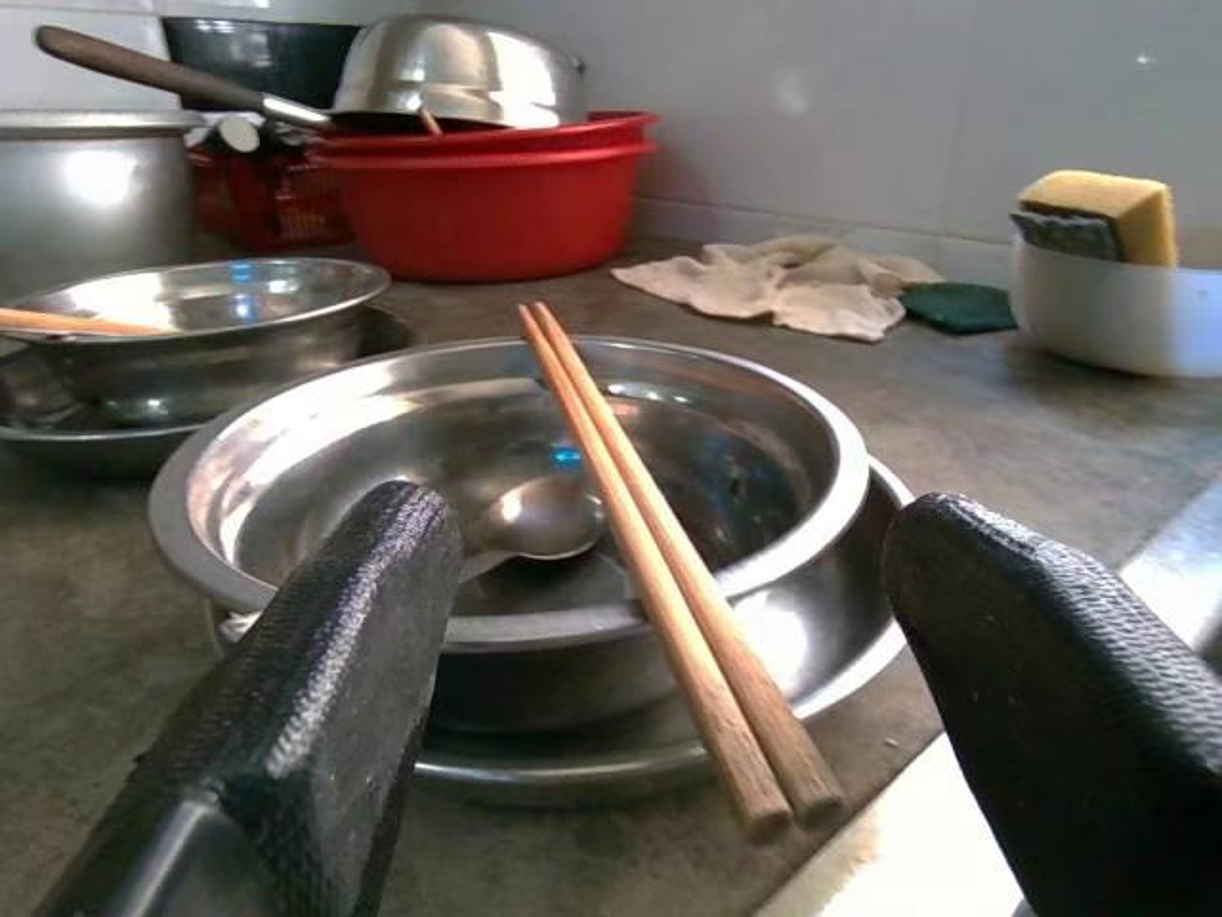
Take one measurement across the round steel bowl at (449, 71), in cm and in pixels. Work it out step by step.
True span ≈ 17.9 cm
Opposite edges: (342, 71), (581, 71)
Apparent span = 581 − 342 = 239 px
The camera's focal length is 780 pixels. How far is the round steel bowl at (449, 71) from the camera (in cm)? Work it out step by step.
Distance = focal length × true span ÷ apparent span = 780 × 17.9 ÷ 239 = 58.4 cm
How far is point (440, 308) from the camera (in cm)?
52.1
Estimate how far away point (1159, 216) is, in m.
0.33
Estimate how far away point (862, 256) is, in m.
0.56
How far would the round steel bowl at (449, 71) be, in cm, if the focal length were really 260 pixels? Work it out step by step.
Distance = focal length × true span ÷ apparent span = 260 × 17.9 ÷ 239 = 19.5 cm
